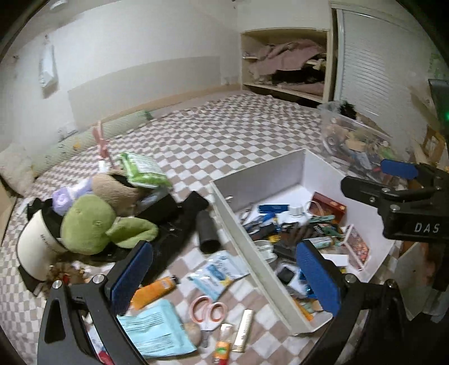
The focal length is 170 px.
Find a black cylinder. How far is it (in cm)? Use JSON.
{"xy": [207, 231], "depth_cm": 34.4}
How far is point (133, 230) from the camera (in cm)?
32.3
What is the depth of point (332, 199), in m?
0.36
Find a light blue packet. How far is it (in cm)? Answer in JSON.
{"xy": [157, 334], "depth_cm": 19.3}
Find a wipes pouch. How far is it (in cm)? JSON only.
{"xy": [217, 271], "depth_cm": 29.9}
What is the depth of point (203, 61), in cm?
105.4
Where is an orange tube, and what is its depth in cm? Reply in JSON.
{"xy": [153, 290], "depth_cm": 26.7}
